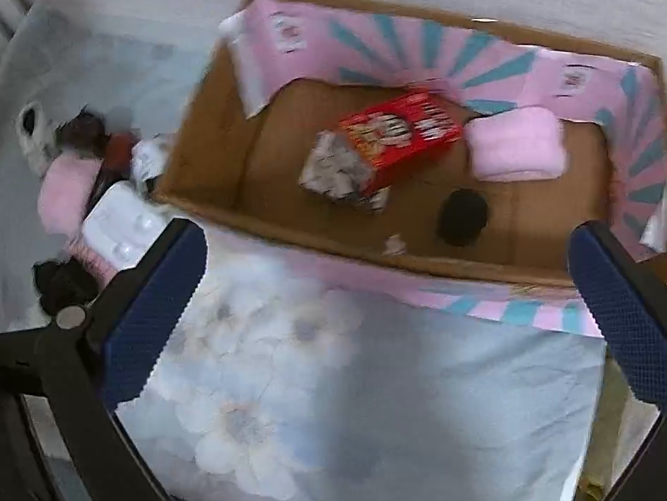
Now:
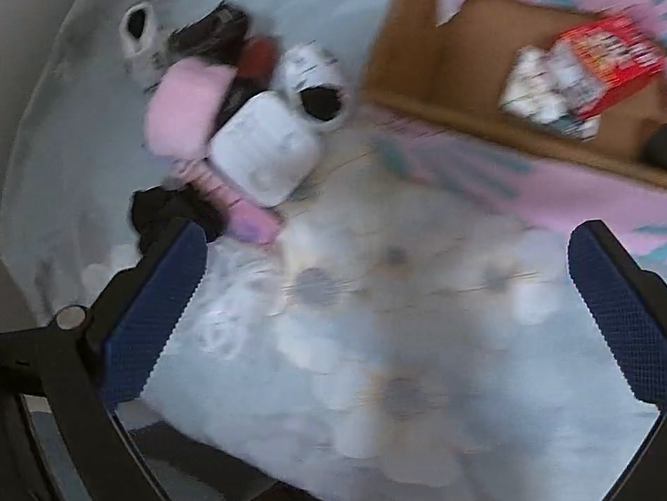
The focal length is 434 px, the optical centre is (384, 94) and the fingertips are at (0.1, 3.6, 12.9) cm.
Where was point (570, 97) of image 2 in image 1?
[354, 177]
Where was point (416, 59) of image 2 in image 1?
[215, 158]
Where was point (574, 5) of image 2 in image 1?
[378, 82]
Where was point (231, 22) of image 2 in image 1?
[92, 124]
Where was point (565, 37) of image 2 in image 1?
[343, 124]
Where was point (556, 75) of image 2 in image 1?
[341, 158]
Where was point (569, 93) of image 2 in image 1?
[352, 173]
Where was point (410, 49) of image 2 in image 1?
[207, 151]
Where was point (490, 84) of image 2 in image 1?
[295, 164]
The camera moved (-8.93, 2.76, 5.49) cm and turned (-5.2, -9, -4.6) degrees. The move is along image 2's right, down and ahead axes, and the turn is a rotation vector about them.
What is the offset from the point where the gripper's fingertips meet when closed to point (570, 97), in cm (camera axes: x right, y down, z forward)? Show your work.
Same point in image 1: (354, 177)
Lens distortion: too large to triangulate
Depth by eye ≈ 24.2 cm
Right of the camera ≈ 11.1 cm
Down from the camera ≈ 0.2 cm
Offset = (right, down, depth) − fingertips = (11.1, 0.2, 24.2) − (0.1, 3.6, 12.9) = (11.0, -3.4, 11.3) cm
Would closing now pinch that exact spot? no
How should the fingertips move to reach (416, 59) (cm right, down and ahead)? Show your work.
Same point in image 1: (215, 158)
Lens distortion: too large to triangulate
Depth by eye ≈ 24.8 cm
Right of the camera = (x − centre x) × depth ÷ focal length = (416 − 384) × 24.8 ÷ 434 = 1.8 cm
Down from the camera = (y − centre y) × depth ÷ focal length = (59 − 94) × 24.8 ÷ 434 = -2.0 cm
Offset = (right, down, depth) − fingertips = (1.8, -2.0, 24.8) − (0.1, 3.6, 12.9) = (1.7, -5.6, 11.9) cm
Would closing now pinch that exact spot? no
